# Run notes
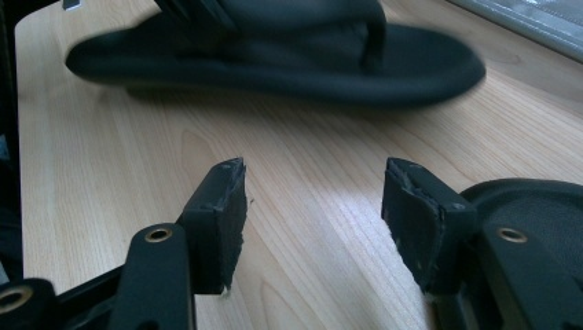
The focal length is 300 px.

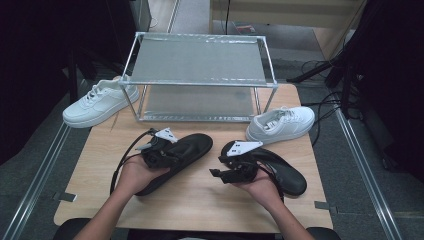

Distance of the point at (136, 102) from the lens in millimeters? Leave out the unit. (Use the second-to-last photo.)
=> 251
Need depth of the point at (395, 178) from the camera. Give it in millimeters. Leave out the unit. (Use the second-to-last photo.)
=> 91
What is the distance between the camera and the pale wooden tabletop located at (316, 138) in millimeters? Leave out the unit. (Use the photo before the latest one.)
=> 201
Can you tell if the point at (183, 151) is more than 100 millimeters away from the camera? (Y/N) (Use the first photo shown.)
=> Y
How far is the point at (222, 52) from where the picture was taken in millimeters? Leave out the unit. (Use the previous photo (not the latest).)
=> 181
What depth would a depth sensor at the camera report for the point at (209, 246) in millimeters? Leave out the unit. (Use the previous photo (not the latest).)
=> 72
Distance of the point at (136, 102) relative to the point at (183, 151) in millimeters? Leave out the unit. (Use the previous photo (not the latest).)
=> 78
